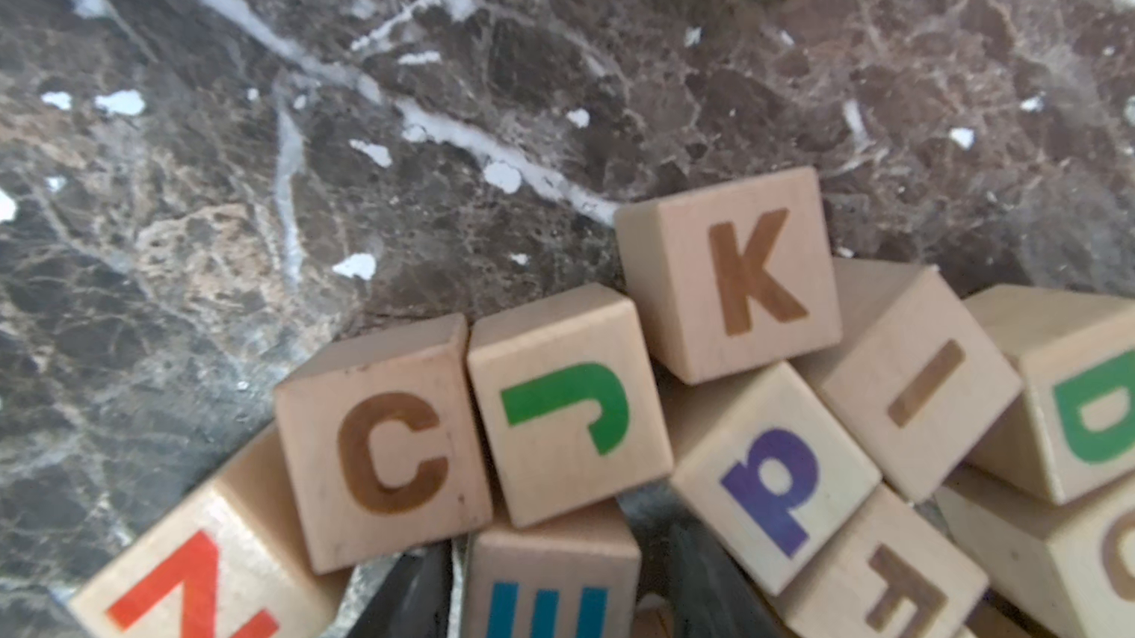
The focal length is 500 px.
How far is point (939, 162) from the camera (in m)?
0.12
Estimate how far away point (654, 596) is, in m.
0.12
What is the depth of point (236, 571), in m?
0.08
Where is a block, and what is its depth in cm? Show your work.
Position in the image: (722, 250)
Opposite edges: (711, 187), (753, 367)
Size in the image = √((753 − 711)² + (367 − 187)²) = 185 px
True size ≈ 3.0 cm
Depth = focal length × true size ÷ size in the image = 500 × 3.0 ÷ 185 = 8.1 cm
